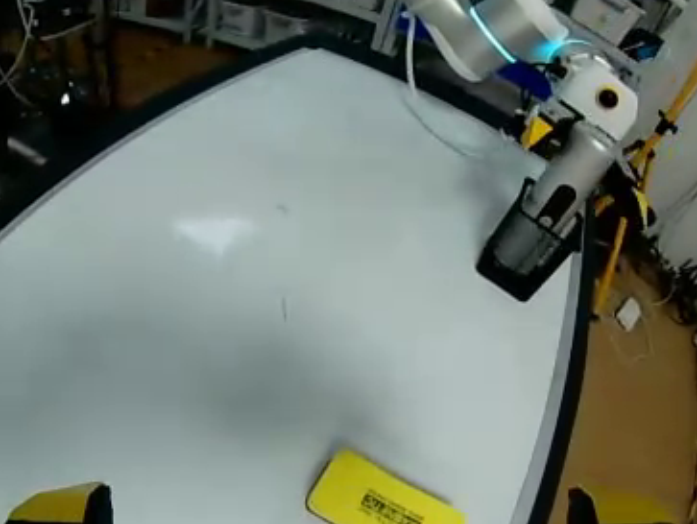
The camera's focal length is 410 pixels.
[request] The eraser near <386, 511> is how far from the camera, in cm?
[reply] 23.1
[request] The point at <467, 10> is how far from the camera, in cm?
[reply] 46.6
[request] The point at <605, 503> is how far from the camera, in cm?
[reply] 6.6
[request] The point at <223, 47> is how far from the camera, in cm?
[reply] 239.2
[request] The point at <356, 281> is how far from the camera, in cm?
[reply] 38.3
